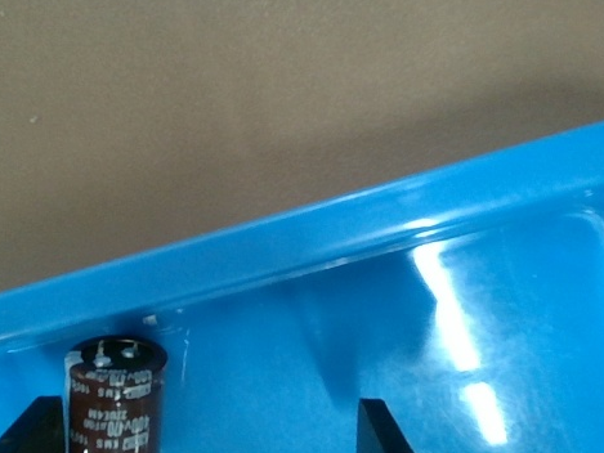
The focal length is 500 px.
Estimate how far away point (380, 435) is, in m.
0.126
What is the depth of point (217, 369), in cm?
16.1
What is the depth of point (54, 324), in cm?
13.3
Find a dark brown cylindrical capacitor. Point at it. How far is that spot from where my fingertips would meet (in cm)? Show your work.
Where the fingertips would meet: pixel (211, 425), depth ≈ 16.4 cm
Dark brown cylindrical capacitor: pixel (113, 372), depth ≈ 13.8 cm
Ahead = object depth - fingertip depth = 13.8 - 16.4 = -2.6 cm
Right of the fingertips ≈ -2.5 cm
Down from the fingertips ≈ -2.5 cm
Straight-line distance = sqrt(ahead^2 + right^2 + down^2) = sqrt((-2.6)^2 + (-2.5)^2 + (-2.5)^2) = 4.4 cm
